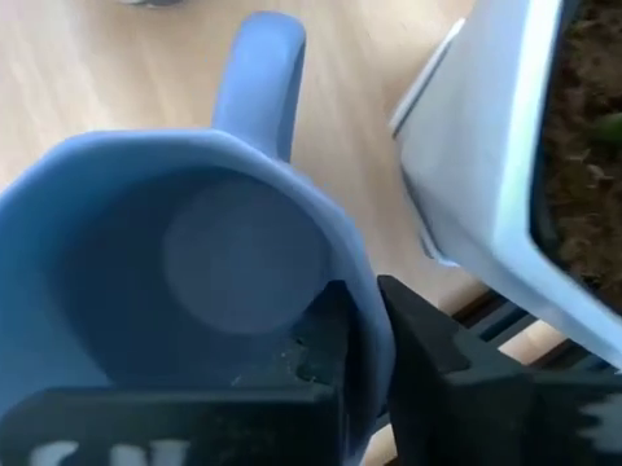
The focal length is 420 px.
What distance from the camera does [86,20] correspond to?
159 millimetres

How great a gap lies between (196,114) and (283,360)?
5.12 inches

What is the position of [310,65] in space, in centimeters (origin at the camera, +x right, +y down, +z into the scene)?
(0.0, -6.9, 17.1)

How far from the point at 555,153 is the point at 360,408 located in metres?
0.08

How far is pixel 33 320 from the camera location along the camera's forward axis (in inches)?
3.70

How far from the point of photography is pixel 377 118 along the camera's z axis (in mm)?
177

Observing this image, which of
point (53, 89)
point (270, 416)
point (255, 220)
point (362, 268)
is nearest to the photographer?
point (270, 416)

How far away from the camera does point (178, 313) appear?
5.27 inches

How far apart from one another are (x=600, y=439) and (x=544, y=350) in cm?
21.7

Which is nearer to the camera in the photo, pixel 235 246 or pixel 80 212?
pixel 80 212

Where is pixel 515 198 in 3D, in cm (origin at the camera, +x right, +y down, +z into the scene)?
(4.5, -0.8, 9.2)

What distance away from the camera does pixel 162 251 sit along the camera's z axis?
131 millimetres

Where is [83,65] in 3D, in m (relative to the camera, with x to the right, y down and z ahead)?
(-0.088, -0.065, 0.161)

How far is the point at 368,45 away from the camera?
0.18 m

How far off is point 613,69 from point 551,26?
0.087 feet

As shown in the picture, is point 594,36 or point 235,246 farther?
point 235,246

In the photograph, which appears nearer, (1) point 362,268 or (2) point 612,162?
(1) point 362,268

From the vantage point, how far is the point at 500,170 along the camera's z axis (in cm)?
9.2

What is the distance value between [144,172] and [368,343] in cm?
6.3

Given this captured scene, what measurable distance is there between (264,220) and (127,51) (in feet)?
0.30

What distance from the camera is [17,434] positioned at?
0.117 feet

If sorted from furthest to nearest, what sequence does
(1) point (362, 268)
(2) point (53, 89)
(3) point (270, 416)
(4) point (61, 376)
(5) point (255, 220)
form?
(2) point (53, 89), (5) point (255, 220), (4) point (61, 376), (1) point (362, 268), (3) point (270, 416)

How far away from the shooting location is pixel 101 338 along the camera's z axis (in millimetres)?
114
